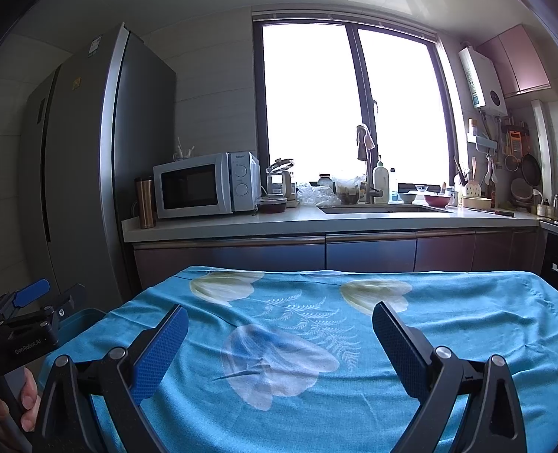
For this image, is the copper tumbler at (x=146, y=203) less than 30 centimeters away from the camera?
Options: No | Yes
No
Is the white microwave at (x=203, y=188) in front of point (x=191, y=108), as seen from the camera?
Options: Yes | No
Yes
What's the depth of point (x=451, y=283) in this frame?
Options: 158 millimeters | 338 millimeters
338 millimeters
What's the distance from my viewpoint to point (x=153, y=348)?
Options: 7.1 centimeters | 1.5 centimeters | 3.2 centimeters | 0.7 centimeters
7.1 centimeters
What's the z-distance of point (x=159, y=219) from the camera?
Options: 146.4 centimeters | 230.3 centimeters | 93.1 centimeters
93.1 centimeters
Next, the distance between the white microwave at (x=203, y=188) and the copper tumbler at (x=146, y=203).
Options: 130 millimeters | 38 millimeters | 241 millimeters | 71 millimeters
241 millimeters
